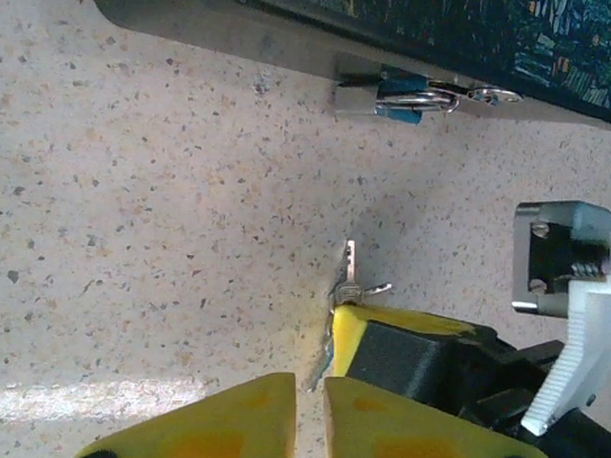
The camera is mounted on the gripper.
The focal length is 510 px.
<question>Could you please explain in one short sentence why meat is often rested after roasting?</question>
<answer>Resting helps the meat keep more of its juices when it is carved.</answer>
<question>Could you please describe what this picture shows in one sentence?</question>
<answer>A robot's gripper is near some small keys on a speckled surface, with a dark patterned box with a metal latch at the top of the view.</answer>
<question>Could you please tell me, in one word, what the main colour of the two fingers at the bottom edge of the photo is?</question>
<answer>Yellow</answer>
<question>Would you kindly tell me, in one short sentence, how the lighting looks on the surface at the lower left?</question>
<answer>There is a bright, washed-out glare there.</answer>
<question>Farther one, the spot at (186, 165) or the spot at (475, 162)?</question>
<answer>spot at (475, 162)</answer>
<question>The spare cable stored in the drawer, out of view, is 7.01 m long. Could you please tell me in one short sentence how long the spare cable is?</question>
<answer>The spare cable is 7.01 m long.</answer>
